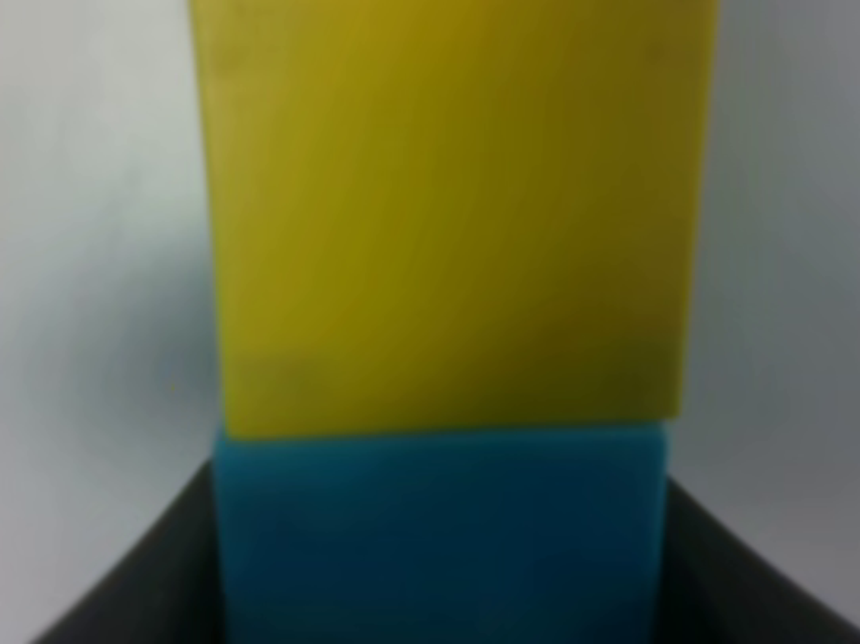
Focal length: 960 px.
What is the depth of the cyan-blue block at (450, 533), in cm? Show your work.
Physical size ~ 4.5 cm
Edges: (218, 533), (660, 533)
Apparent size = 660 - 218 = 442 px
Distance from the camera = focal length * physical size / apparent size = 960 * 4.5 / 442 = 9.8 cm
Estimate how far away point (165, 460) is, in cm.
15.3
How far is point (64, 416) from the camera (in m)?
0.151
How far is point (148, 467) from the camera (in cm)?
15.3
